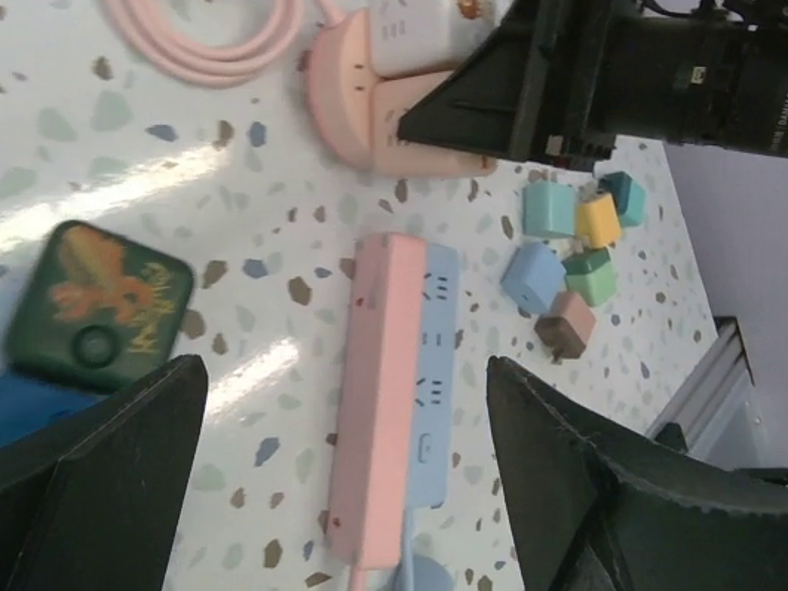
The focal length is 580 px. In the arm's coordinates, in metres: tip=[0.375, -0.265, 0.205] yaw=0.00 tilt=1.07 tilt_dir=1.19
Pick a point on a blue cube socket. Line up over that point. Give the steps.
Blue cube socket: at (533, 279)
Where the gripper would land: (148, 348)
Error right in the image ≈ 0.285 m
Error up in the image ≈ 0.052 m
Image right, in the arm's axes = (cos(yaw), sin(yaw)) = (cos(0.00), sin(0.00)) = (1.000, 0.000)
Image up, in the arm's axes = (-sin(yaw), cos(yaw)) = (0.000, 1.000)
Move = error right * image right + error up * image up = 0.285 * (1.000, 0.000) + 0.052 * (0.000, 1.000) = (0.285, 0.052) m
Target = tip + move = (0.375, -0.265) + (0.285, 0.052) = (0.660, -0.213) m
Distance to move = sqrt(0.285^2 + 0.052^2) = 0.290 m
Lined up to begin with (within 0.02 m)? 0.290 >= 0.02, so no
